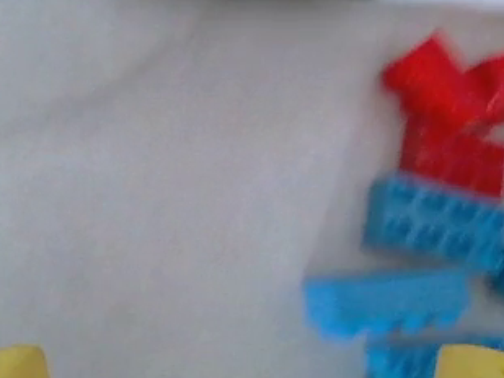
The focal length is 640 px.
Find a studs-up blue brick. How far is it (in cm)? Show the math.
Pixel: (418, 217)
Opposite edges: (429, 255), (447, 189)
Size in pixels = sqrt((447 - 429)^2 + (255 - 189)^2) = 68 px
Physical size ≈ 3.1 cm
Depth = focal length * physical size / size in pixels = 640 * 3.1 / 68 = 29.2 cm
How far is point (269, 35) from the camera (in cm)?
30.9
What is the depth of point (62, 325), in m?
0.257
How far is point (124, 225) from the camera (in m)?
0.272
